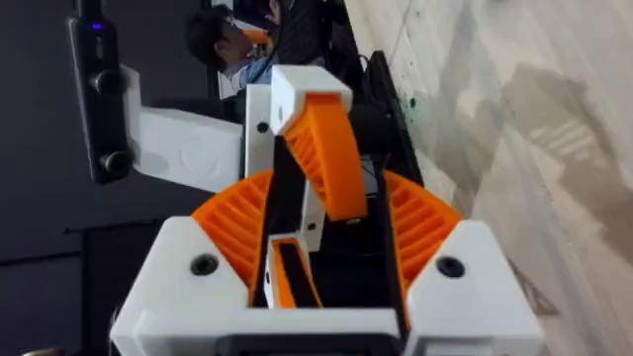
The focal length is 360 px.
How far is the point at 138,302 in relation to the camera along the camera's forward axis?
10.1 cm

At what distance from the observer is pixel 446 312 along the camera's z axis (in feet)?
0.328

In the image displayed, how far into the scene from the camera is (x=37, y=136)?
1.055 meters

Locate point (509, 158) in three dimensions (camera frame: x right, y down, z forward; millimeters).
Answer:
(142, -11, 271)

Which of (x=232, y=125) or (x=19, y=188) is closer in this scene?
(x=232, y=125)

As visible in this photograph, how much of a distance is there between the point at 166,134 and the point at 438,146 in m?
0.248

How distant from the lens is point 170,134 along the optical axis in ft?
0.901

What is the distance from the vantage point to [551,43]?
0.746 feet

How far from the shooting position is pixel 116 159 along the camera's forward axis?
272 mm

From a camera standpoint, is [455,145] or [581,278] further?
[455,145]

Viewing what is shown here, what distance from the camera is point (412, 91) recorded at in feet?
1.279

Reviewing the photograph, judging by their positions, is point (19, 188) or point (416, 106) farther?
point (19, 188)

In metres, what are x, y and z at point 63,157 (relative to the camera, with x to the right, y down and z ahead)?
(-0.756, -0.045, 1.063)

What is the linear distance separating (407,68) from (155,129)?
0.262 metres

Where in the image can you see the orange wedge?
[331, 148]

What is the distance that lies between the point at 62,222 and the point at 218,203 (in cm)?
112.8

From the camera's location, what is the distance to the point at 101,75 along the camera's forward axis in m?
0.250

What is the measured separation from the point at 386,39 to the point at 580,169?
27.5cm
